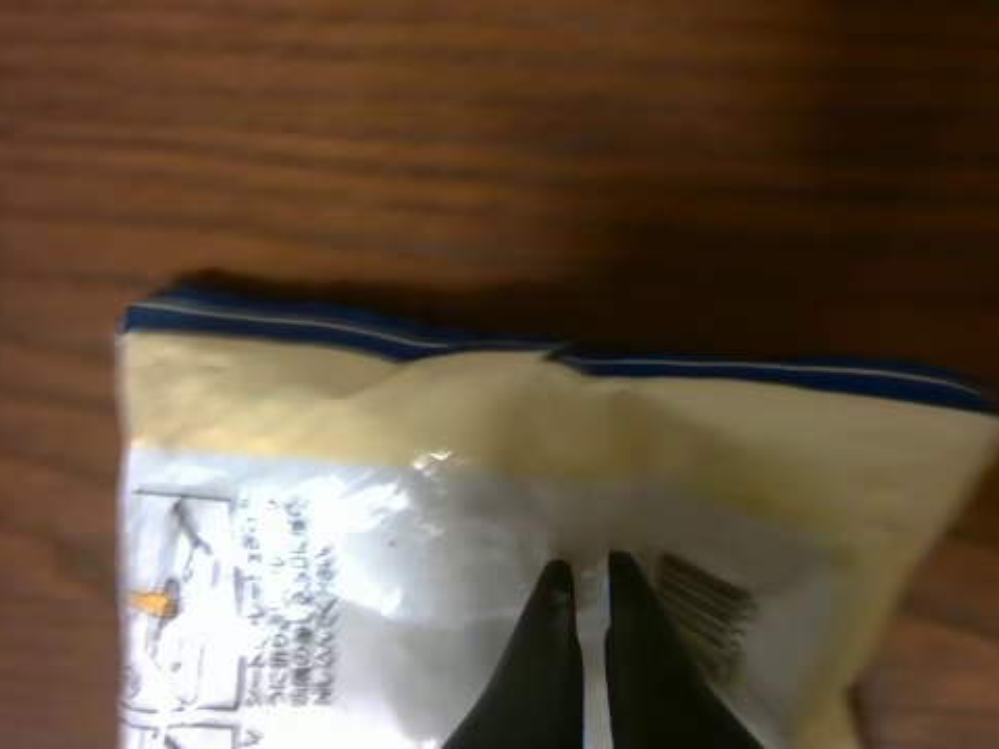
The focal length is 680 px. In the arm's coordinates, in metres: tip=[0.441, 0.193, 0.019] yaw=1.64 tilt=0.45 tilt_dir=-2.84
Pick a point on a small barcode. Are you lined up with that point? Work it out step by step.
Small barcode: at (708, 604)
Going straight down, the gripper lands at: (591, 567)
Error right in the picture: about 0.020 m
Error up in the picture: about -0.002 m
Picture right, in the arm's axes = (cos(yaw), sin(yaw)) = (cos(1.64), sin(1.64)) = (-0.069, 0.998)
Picture up, in the arm's axes = (-sin(yaw), cos(yaw)) = (-0.998, -0.069)
Move = error right * picture right + error up * picture up = 0.020 * (-0.069, 0.998) + (-0.002) * (-0.998, -0.069) = (0.001, 0.020) m
Target = tip + move = (0.441, 0.193) + (0.001, 0.020) = (0.442, 0.213) m
Distance to move = sqrt(0.001^2 + 0.020^2) = 0.02002 m
Lined up (within 0.02 m)? 0.02002 >= 0.02, so no
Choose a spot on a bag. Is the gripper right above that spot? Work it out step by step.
Bag: at (379, 458)
Going straight down, the gripper lands at: (591, 567)
Error right in the picture: about -0.031 m
Error up in the picture: about 0.022 m
Picture right, in the arm's axes = (cos(yaw), sin(yaw)) = (cos(1.64), sin(1.64)) = (-0.069, 0.998)
Picture up, in the arm's axes = (-sin(yaw), cos(yaw)) = (-0.998, -0.069)
Move = error right * picture right + error up * picture up = -0.031 * (-0.069, 0.998) + 0.022 * (-0.998, -0.069) = (-0.020, -0.032) m
Target = tip + move = (0.441, 0.193) + (-0.020, -0.032) = (0.421, 0.161) m
Distance to move = sqrt((-0.020)^2 + (-0.032)^2) = 0.038 m
Lined up (within 0.02 m)? 0.038 >= 0.02, so no
